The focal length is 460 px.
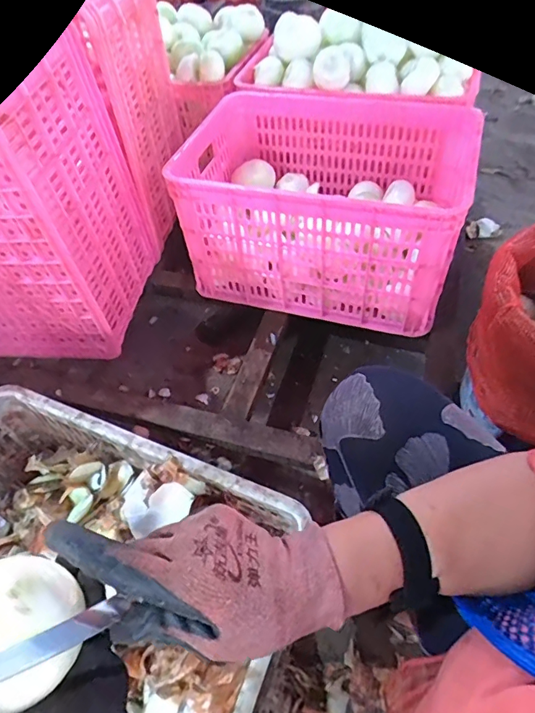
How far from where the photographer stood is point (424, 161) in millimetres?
1091

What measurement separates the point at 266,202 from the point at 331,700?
0.77 metres

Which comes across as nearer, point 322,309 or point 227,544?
point 227,544

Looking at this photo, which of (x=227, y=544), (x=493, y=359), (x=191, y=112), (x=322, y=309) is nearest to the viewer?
(x=227, y=544)

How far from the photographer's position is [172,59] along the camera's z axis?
3.449ft

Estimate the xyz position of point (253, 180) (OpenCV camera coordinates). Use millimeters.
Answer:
(-32, -400, 1047)

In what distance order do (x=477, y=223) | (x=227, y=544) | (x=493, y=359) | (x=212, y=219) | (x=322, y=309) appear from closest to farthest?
(x=227, y=544)
(x=493, y=359)
(x=212, y=219)
(x=322, y=309)
(x=477, y=223)

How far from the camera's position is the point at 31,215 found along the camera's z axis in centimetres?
64.5

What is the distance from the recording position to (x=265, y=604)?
10.65 inches

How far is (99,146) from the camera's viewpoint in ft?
2.57

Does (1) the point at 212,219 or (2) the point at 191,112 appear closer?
(1) the point at 212,219

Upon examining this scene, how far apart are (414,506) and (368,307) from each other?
63.3 cm

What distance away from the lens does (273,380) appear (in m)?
1.04

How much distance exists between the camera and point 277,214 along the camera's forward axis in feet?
2.59

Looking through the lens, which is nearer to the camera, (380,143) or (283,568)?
(283,568)

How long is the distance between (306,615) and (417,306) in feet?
2.34

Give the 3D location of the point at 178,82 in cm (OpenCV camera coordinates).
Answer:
(-19.9, -61.1, 102.6)

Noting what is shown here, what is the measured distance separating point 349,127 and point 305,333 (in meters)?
0.45

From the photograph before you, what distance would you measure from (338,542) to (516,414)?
0.44 meters

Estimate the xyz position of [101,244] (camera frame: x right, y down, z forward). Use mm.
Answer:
(-291, -195, 804)

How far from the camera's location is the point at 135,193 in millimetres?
915

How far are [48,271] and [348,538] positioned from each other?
637mm

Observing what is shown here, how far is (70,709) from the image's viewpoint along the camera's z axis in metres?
0.26
